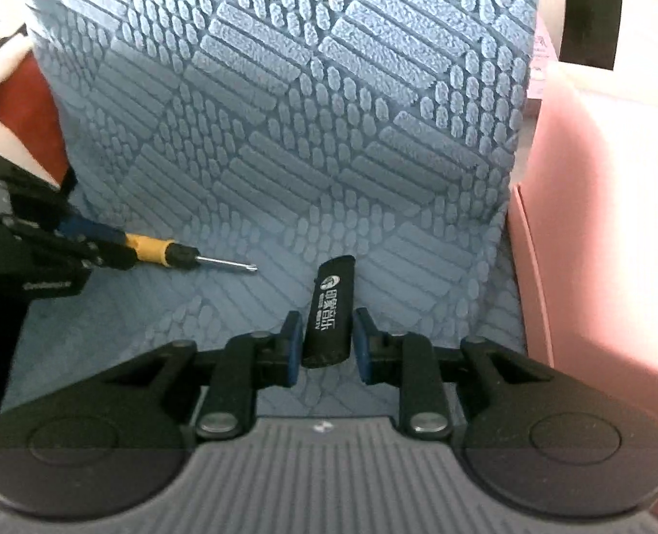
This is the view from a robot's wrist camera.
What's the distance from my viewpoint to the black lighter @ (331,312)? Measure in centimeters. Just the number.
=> 15.2
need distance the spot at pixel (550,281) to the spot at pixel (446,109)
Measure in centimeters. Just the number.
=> 11.0
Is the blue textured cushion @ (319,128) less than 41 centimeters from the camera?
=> yes
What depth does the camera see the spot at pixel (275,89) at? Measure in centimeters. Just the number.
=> 19.1
